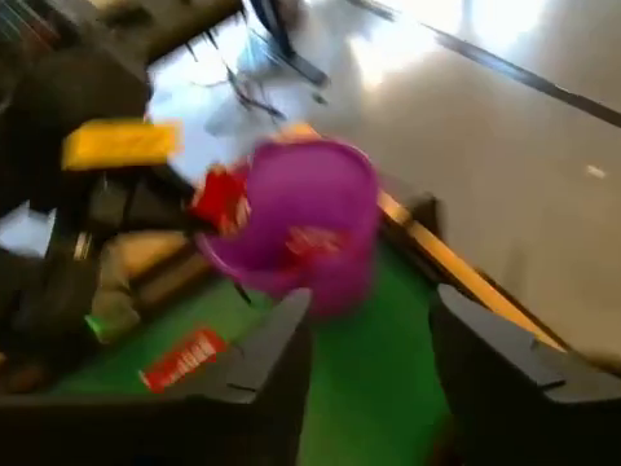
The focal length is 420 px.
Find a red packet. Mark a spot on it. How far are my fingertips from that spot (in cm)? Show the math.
Where the fingertips would meet: at (378, 304), depth ≈ 10.9 cm
Red packet: at (202, 344), depth ≈ 45.0 cm
Ahead = object depth - fingertip depth = 45.0 - 10.9 = 34.1 cm
Right of the fingertips ≈ -15.6 cm
Down from the fingertips ≈ 10.2 cm
Total distance = √(ahead² + right² + down²) = √(34.1² + (-15.6)² + 10.2²) = 38.9 cm
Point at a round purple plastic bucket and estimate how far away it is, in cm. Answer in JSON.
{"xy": [311, 176], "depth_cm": 44.3}
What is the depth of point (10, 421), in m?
0.03
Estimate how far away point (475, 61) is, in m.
2.10
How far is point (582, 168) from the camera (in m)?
1.54
